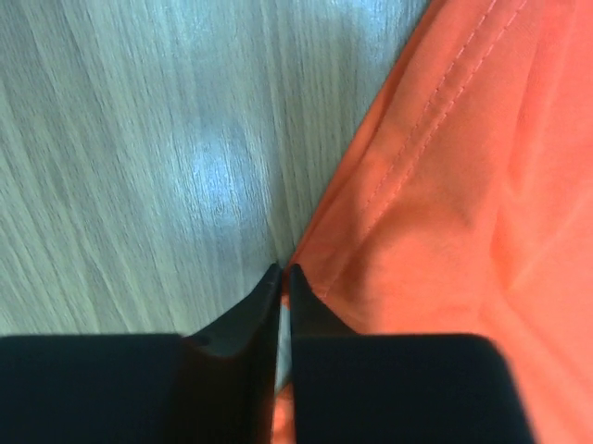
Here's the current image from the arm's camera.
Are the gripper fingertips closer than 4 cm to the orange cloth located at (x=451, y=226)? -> No.
